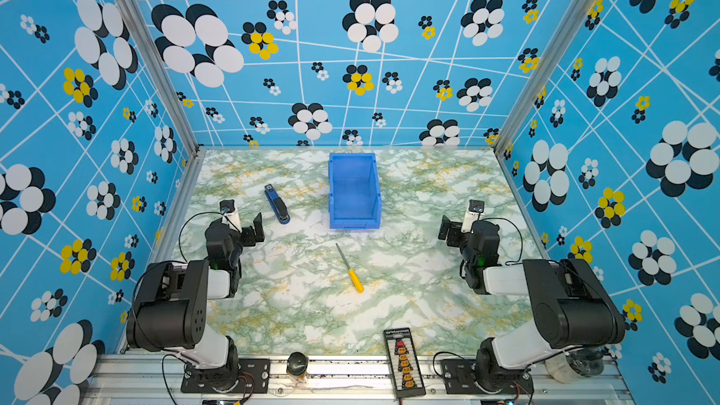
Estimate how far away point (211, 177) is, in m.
1.140
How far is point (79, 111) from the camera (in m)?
0.706
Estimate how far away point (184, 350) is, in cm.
48.2
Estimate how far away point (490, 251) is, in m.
0.731
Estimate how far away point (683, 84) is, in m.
0.620
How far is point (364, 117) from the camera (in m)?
1.162
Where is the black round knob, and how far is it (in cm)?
(297, 363), 68.1 cm
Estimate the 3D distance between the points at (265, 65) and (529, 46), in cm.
79.5
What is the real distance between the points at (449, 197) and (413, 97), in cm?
36.0
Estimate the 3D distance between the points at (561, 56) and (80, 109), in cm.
126.9
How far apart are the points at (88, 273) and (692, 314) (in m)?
1.250
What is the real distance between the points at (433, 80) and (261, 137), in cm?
64.8
